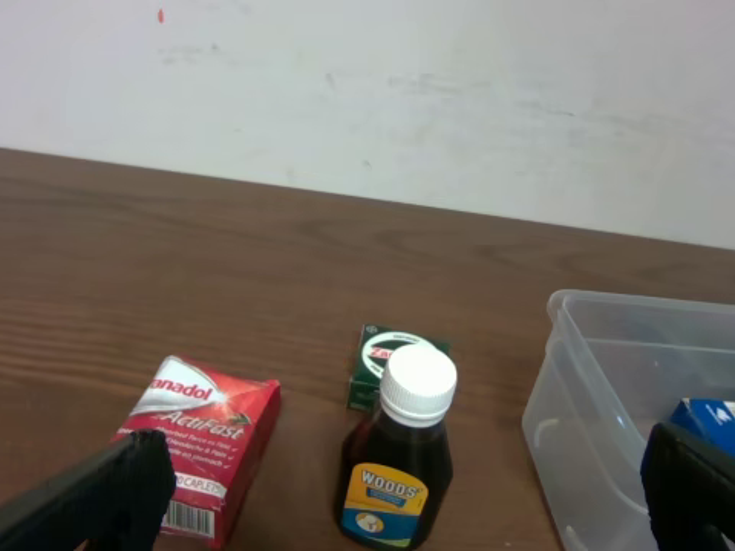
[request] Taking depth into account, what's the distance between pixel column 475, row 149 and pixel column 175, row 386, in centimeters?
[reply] 41.6 centimetres
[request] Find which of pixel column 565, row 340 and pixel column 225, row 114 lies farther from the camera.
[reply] pixel column 225, row 114
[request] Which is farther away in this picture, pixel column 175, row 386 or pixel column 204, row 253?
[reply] pixel column 204, row 253
